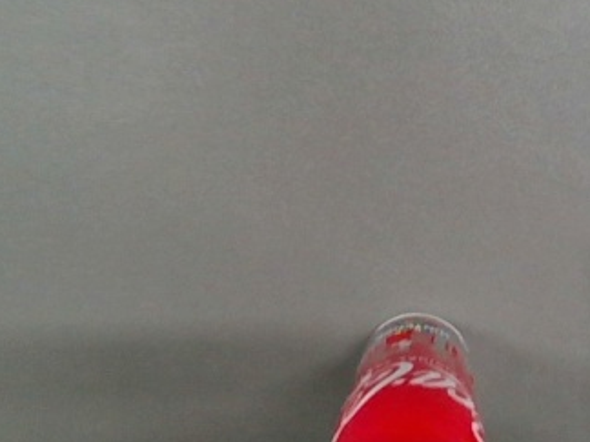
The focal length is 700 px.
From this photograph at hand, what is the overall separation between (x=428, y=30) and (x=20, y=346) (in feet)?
0.80

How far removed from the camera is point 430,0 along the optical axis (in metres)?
0.31

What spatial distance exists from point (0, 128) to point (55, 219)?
0.158 ft

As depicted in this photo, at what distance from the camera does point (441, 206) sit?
319 millimetres

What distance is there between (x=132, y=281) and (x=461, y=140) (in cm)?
16.8

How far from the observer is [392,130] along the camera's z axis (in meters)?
0.32

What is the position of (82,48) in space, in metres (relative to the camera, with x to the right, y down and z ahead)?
(-0.095, -0.078, 0.340)

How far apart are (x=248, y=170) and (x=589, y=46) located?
0.541 ft

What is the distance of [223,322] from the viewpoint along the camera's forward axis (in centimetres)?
33.9

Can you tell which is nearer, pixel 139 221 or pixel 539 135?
pixel 539 135

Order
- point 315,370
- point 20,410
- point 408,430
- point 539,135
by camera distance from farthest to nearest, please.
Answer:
point 20,410, point 315,370, point 539,135, point 408,430

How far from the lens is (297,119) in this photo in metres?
0.33

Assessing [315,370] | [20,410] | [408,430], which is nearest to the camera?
[408,430]

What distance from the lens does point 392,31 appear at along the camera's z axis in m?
0.32

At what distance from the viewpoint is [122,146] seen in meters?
0.34

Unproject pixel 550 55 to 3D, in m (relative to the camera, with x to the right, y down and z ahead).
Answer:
(0.115, -0.075, 0.306)

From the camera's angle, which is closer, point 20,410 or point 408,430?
point 408,430

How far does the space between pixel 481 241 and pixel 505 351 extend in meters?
0.05

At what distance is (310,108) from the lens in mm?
325

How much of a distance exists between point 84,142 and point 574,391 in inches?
10.13

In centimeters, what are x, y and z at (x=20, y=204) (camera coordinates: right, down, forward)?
(-12.6, -0.7, 35.1)

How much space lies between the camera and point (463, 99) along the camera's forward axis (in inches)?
12.35
